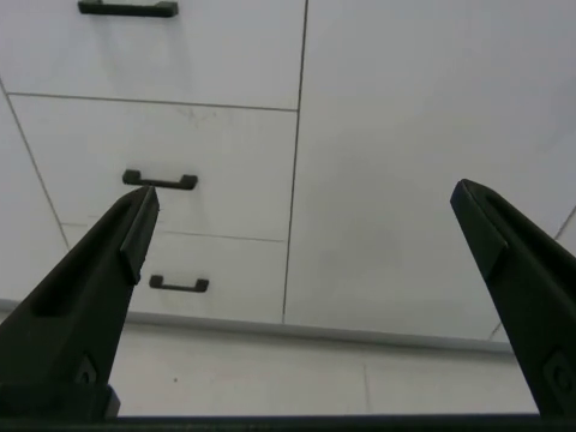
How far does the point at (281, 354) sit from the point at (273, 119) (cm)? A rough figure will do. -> roughly 51cm
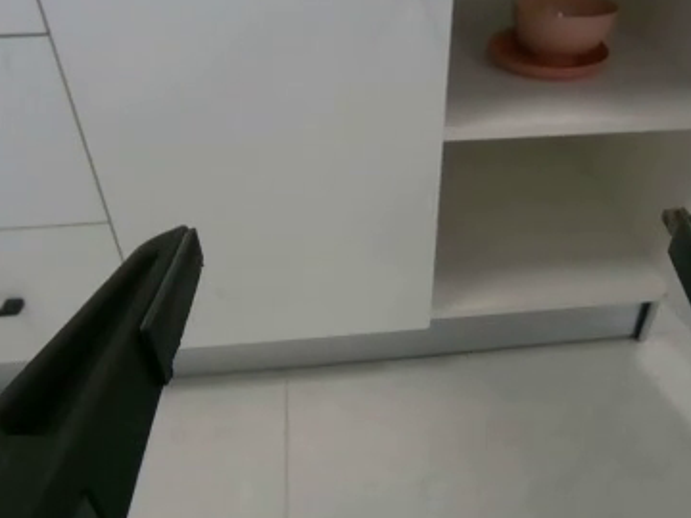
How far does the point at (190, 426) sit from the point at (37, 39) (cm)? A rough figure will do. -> roughly 53cm
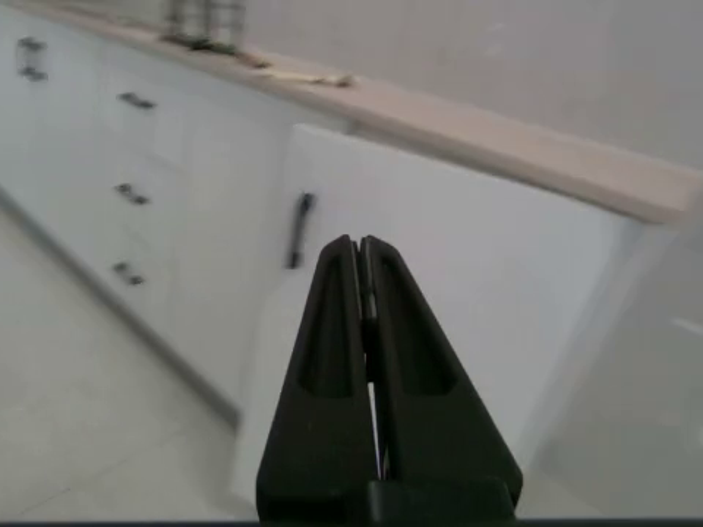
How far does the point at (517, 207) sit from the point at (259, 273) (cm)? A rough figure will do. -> roughly 51cm
